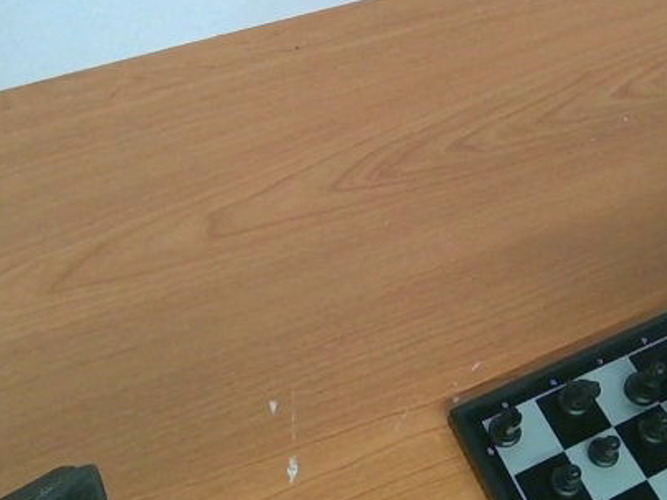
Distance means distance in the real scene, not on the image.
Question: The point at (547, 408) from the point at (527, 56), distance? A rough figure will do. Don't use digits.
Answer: thirty-one centimetres

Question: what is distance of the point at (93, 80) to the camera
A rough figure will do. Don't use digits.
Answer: fifty-five centimetres

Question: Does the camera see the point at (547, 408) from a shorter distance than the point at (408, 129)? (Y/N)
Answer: Y

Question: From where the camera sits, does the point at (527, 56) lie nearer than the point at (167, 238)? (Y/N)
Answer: N

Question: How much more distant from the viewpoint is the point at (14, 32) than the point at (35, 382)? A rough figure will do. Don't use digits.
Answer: twelve centimetres

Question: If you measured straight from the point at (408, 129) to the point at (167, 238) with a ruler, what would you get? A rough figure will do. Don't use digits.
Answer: nineteen centimetres

